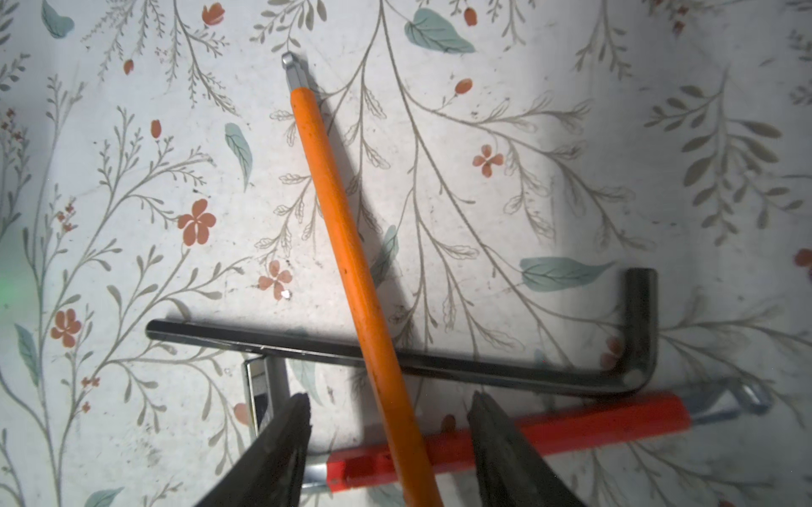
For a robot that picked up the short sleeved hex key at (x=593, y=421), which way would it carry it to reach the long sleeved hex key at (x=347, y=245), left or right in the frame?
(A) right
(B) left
B
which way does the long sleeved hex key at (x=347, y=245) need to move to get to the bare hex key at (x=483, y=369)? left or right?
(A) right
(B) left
A
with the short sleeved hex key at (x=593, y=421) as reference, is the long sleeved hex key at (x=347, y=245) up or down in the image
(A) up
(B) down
A
